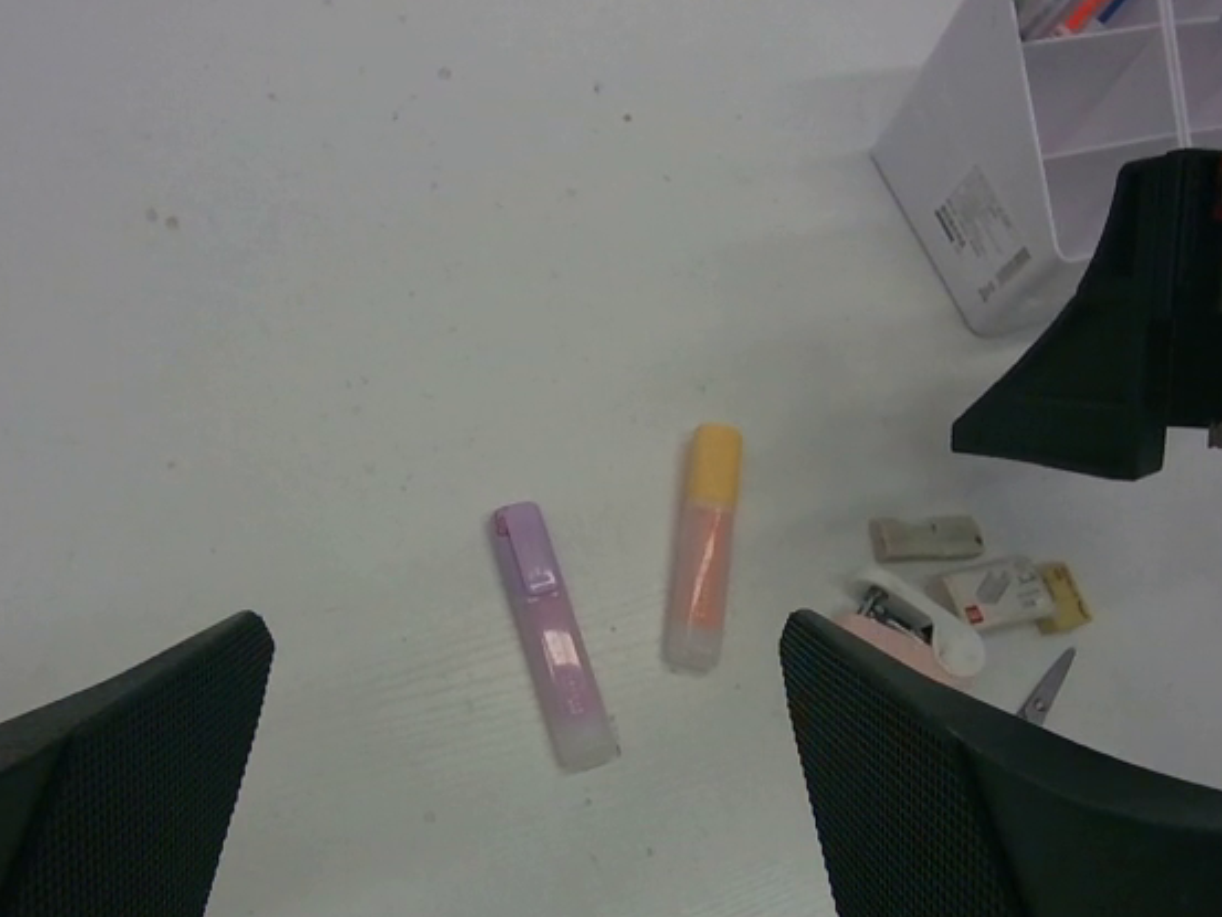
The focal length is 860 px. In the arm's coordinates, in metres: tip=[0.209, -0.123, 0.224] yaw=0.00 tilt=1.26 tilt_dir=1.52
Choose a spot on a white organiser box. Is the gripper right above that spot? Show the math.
White organiser box: pixel (1006, 146)
Where the gripper would land: (452, 807)
Gap right in the image ≈ 0.258 m
Gap up in the image ≈ 0.313 m
Image right, in the arm's axes = (cos(yaw), sin(yaw)) = (cos(0.00), sin(0.00)) = (1.000, 0.000)
Image up, in the arm's axes = (-sin(yaw), cos(yaw)) = (0.000, 1.000)
Move = gap right × image right + gap up × image up = 0.258 × (1.000, 0.000) + 0.313 × (0.000, 1.000) = (0.258, 0.313) m
Goal = tip + move = (0.209, -0.123) + (0.258, 0.313) = (0.467, 0.190) m
Length of the move = √(0.258² + 0.313²) = 0.406 m
Lined up (within 0.02 m)? 0.406 ≥ 0.02, so no
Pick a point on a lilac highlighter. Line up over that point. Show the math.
Lilac highlighter: pixel (580, 728)
Where the gripper would land: (452, 807)
Gap right in the image ≈ 0.051 m
Gap up in the image ≈ 0.032 m
Image right, in the arm's axes = (cos(yaw), sin(yaw)) = (cos(0.00), sin(0.00)) = (1.000, 0.000)
Image up, in the arm's axes = (-sin(yaw), cos(yaw)) = (0.000, 1.000)
Move = gap right × image right + gap up × image up = 0.051 × (1.000, 0.000) + 0.032 × (0.000, 1.000) = (0.051, 0.032) m
Goal = tip + move = (0.209, -0.123) + (0.051, 0.032) = (0.260, -0.091) m
Length of the move = √(0.051² + 0.032²) = 0.060 m
Lined up already (within 0.02 m)? 0.060 ≥ 0.02, so no
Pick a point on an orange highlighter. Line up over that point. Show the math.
Orange highlighter: pixel (717, 447)
Where the gripper would land: (452, 807)
Gap right in the image ≈ 0.116 m
Gap up in the image ≈ 0.163 m
Image right, in the arm's axes = (cos(yaw), sin(yaw)) = (cos(0.00), sin(0.00)) = (1.000, 0.000)
Image up, in the arm's axes = (-sin(yaw), cos(yaw)) = (0.000, 1.000)
Move = gap right × image right + gap up × image up = 0.116 × (1.000, 0.000) + 0.163 × (0.000, 1.000) = (0.116, 0.163) m
Goal = tip + move = (0.209, -0.123) + (0.116, 0.163) = (0.325, 0.040) m
Length of the move = √(0.116² + 0.163²) = 0.200 m
Lined up already (within 0.02 m)? 0.200 ≥ 0.02, so no
